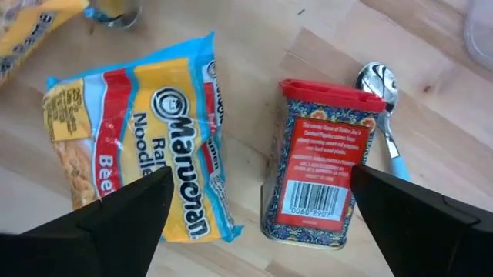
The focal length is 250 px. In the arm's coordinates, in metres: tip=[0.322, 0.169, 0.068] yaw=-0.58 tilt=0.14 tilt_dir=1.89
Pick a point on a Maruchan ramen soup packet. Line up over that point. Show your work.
Maruchan ramen soup packet: at (132, 114)
Where the gripper would land: (270, 160)
Gap right in the image ~ -0.081 m
Gap up in the image ~ 0.020 m
Image right, in the arm's axes = (cos(yaw), sin(yaw)) = (cos(-0.58), sin(-0.58)) = (0.836, -0.548)
Image up, in the arm's axes = (-sin(yaw), cos(yaw)) = (0.548, 0.836)
Move = gap right * image right + gap up * image up = -0.081 * (0.836, -0.548) + 0.020 * (0.548, 0.836) = (-0.057, 0.061) m
New position = tip + move = (0.322, 0.169) + (-0.057, 0.061) = (0.265, 0.230) m
Distance to move = sqrt((-0.057)**2 + 0.061**2) = 0.083 m
Lined up before moving (within 0.02 m)? 0.083 >= 0.02, so no
